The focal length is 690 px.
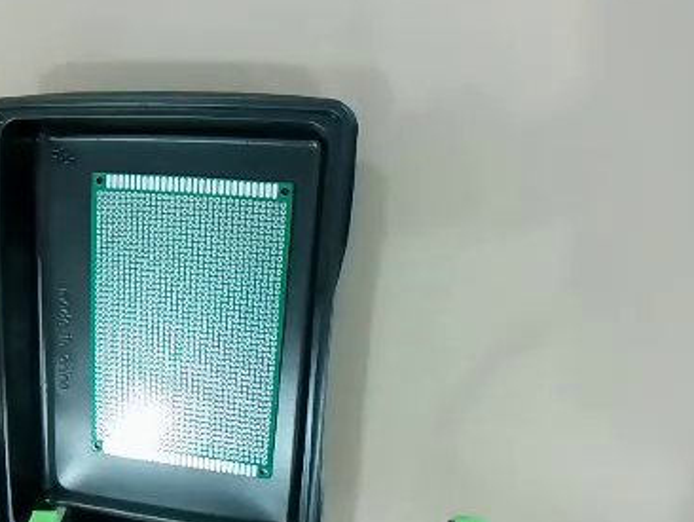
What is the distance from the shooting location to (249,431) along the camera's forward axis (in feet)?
0.87

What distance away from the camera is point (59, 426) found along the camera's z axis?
10.61 inches

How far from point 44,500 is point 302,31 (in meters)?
0.23

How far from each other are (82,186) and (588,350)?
0.684 feet

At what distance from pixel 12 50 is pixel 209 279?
128 mm

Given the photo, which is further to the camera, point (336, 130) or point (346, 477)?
point (346, 477)

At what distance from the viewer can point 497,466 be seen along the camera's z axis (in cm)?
26.2

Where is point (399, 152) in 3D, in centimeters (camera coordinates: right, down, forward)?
(2.0, -4.0, 24.7)

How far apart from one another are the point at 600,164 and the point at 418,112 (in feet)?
0.23

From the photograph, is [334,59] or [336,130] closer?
[336,130]

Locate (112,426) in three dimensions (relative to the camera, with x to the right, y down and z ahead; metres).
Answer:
(-0.099, 0.069, 0.269)

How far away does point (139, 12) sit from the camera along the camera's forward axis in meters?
0.24

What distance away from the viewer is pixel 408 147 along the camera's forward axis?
247 mm

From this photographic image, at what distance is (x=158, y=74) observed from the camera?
0.25 metres

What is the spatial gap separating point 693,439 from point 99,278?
0.26 m

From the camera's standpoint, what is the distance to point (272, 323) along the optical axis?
258 millimetres

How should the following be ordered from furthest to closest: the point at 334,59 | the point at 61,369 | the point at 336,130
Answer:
the point at 61,369 > the point at 334,59 > the point at 336,130

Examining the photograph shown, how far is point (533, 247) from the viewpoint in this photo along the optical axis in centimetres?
24.9

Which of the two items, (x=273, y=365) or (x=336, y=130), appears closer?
(x=336, y=130)

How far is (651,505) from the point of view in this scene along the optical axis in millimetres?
260

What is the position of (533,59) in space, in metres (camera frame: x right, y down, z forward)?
(0.070, -0.075, 0.239)

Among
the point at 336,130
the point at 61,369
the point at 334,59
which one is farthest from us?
the point at 61,369
